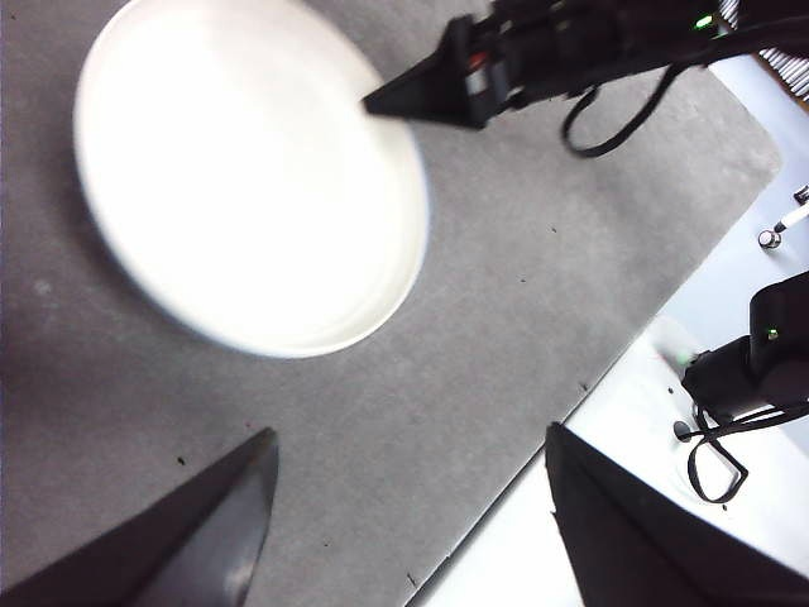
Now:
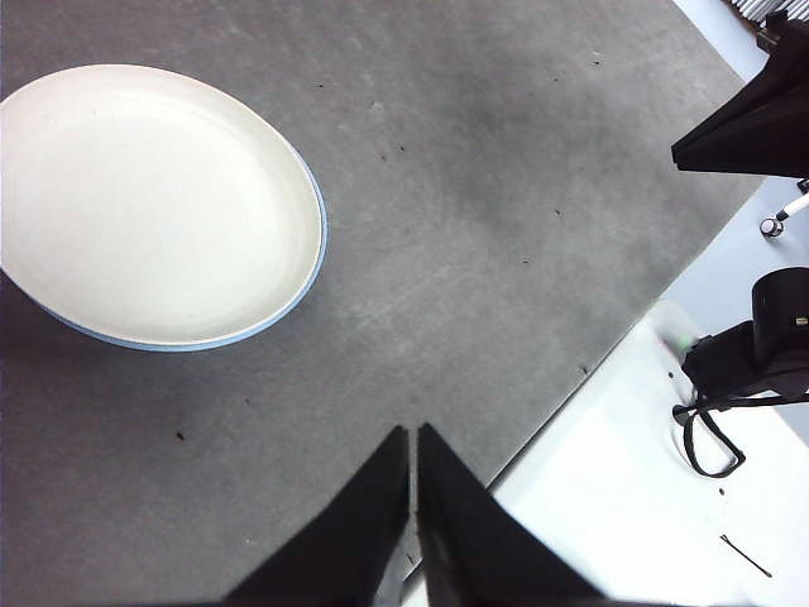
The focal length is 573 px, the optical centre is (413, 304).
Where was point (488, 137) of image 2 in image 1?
[484, 157]
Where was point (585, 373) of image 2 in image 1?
[585, 390]
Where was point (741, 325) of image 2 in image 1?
[739, 340]
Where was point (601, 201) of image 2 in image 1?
[597, 219]
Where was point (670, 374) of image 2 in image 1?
[670, 390]
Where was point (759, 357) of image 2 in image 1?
[756, 368]
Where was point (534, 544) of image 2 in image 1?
on the gripper
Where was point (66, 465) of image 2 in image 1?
[67, 492]
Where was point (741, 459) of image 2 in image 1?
[744, 474]
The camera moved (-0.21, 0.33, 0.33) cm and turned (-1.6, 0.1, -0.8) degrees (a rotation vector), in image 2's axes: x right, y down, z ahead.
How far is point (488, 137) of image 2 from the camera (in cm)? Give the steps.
Match in image 1: (484, 157)
Lens distortion: small
Without the rotation = (484, 157) rotated by (1.6, -0.1, 0.8) degrees = (486, 141)
Parallax in y = 141 - 137 = 4 px, too small to triangulate
Depth by eye: about 56.3 cm
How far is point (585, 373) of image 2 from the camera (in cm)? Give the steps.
Match in image 1: (585, 390)
Lens distortion: small
Without the rotation = (585, 390) rotated by (1.6, -0.1, 0.8) degrees = (582, 376)
Parallax in x = 582 - 585 = -3 px, too small to triangulate
Depth by eye: about 48.9 cm
